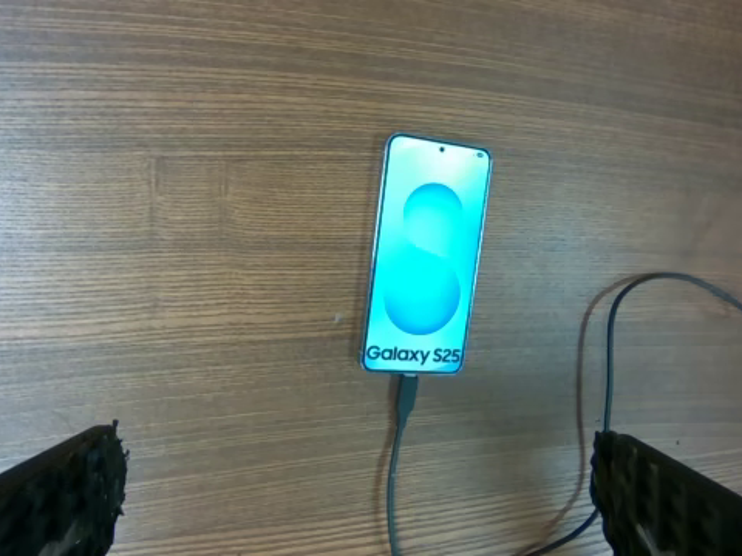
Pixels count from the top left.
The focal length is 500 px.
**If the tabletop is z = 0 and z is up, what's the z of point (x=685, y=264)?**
0.0 centimetres

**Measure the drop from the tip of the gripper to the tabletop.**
21.0 centimetres

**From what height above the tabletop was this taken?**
29.6 centimetres

